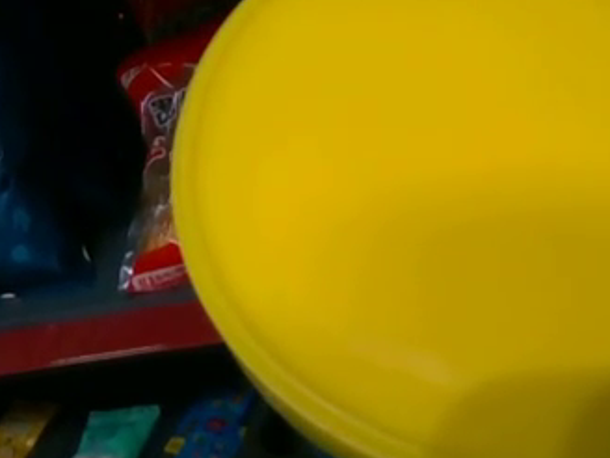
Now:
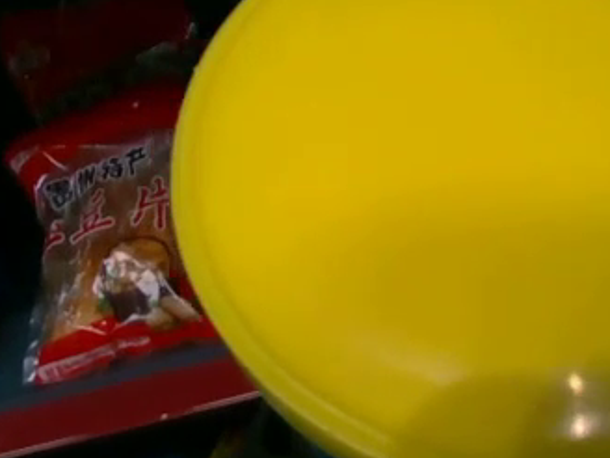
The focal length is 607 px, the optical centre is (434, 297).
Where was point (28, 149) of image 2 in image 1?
[138, 66]
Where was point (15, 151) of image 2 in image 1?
[126, 68]
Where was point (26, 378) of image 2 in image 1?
[121, 286]
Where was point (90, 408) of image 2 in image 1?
[176, 319]
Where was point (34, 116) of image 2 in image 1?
[145, 36]
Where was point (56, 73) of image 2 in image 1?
out of view
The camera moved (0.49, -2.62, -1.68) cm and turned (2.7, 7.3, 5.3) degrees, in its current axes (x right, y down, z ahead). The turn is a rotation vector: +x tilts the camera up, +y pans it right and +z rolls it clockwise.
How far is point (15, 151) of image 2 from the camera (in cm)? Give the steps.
Same point in image 1: (126, 68)
Lens distortion: small
Without the rotation = (126, 68) rotated by (-2.7, -7.3, -5.3) degrees = (7, 118)
Disparity in y = 118 - 151 = -33 px
Pixels from centre = 118 - 297 = -179 px
Depth = (focal length * move down - pixels from centre * move ahead) / disparity = (607 * (-2.62) - (-179) * (-1.68)) / (-33) = (-1590.34 - 300.72) / (-33) = -1891.06 / (-33) = 57.3 cm
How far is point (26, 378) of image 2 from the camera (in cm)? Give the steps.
Same point in image 1: (121, 286)
Lens distortion: small
Without the rotation = (121, 286) rotated by (-2.7, -7.3, -5.3) degrees = (17, 350)
Disparity in y = 350 - 378 = -28 px
Pixels from centre = 350 - 297 = 53 px
Depth = (focal length * move down - pixels from centre * move ahead) / disparity = (607 * (-2.62) - 53 * (-1.68)) / (-28) = (-1590.34 - (-89.04)) / (-28) = -1501.3 / (-28) = 53.6 cm
